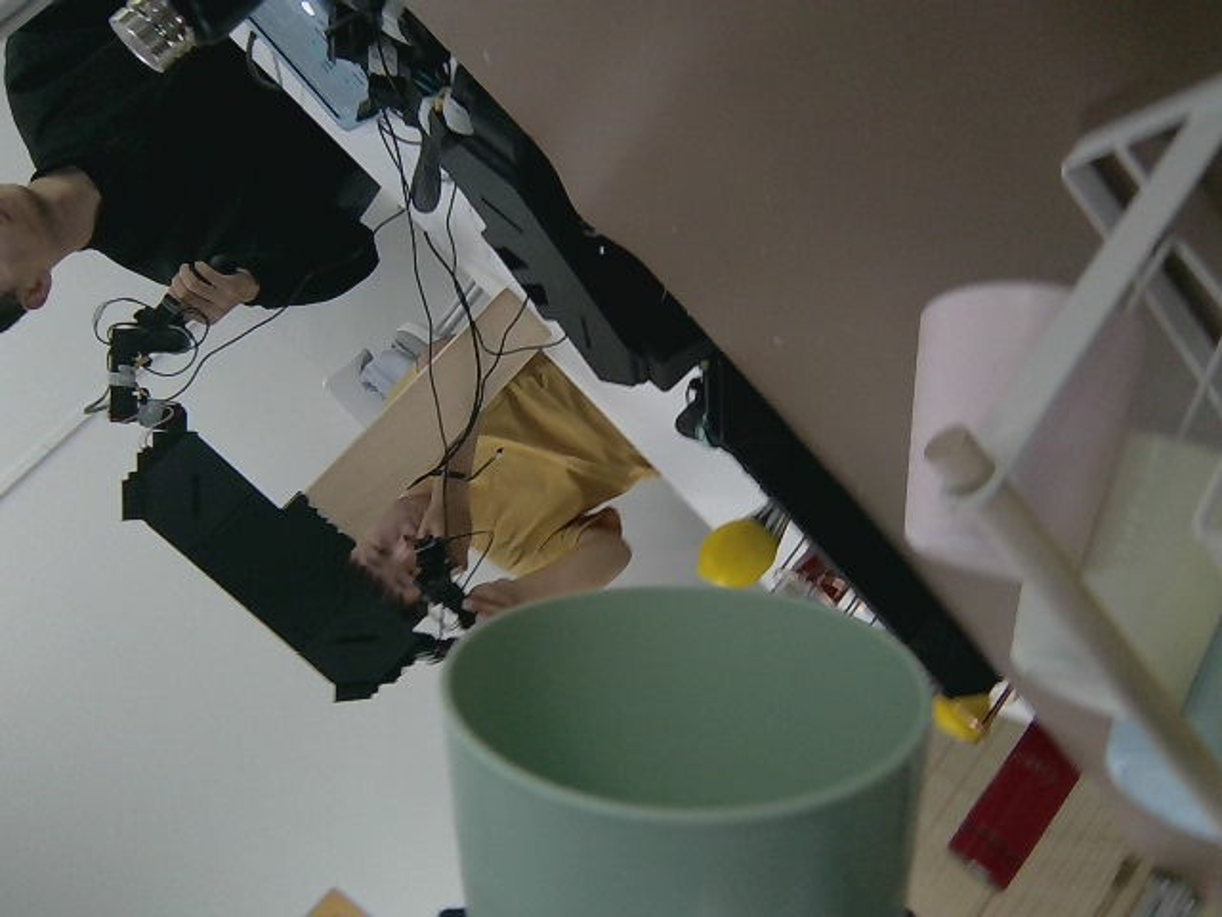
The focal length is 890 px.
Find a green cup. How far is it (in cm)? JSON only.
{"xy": [669, 753], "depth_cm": 18.1}
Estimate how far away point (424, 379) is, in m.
1.197
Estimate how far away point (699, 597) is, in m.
0.186
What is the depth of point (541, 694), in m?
0.173
